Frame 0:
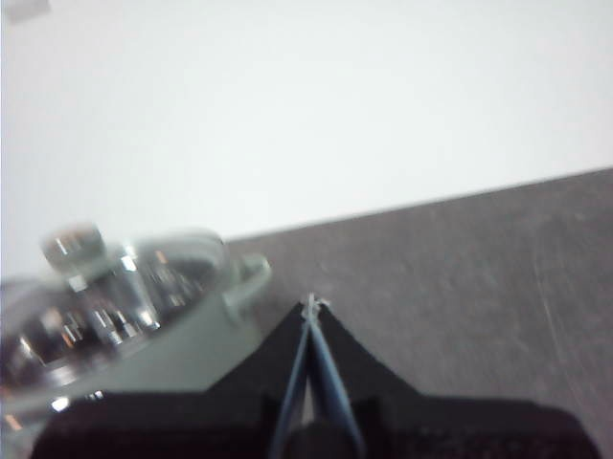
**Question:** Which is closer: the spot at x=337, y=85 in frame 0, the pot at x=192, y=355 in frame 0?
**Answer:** The pot at x=192, y=355 in frame 0

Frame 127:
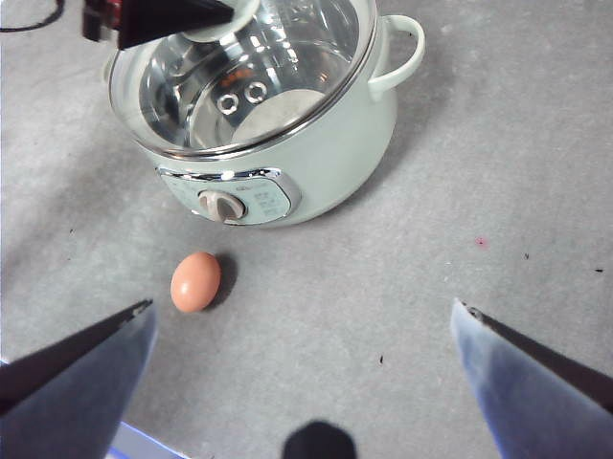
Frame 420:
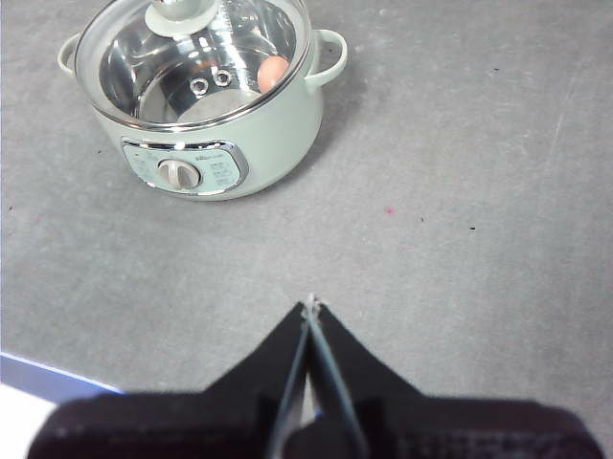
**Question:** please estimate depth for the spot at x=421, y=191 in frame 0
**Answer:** 0.768m

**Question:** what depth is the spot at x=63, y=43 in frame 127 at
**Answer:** 0.691m

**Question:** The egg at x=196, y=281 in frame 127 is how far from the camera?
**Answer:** 0.394m

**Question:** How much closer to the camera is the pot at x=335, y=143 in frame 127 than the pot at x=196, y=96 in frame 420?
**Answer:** 0.203m

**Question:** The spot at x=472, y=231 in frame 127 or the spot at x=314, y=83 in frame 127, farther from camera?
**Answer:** The spot at x=314, y=83 in frame 127

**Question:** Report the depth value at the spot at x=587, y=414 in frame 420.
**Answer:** 0.366m

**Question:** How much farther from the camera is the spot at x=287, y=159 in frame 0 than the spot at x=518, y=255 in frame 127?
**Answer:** 0.412m

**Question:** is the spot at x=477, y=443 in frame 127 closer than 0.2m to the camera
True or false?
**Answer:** False

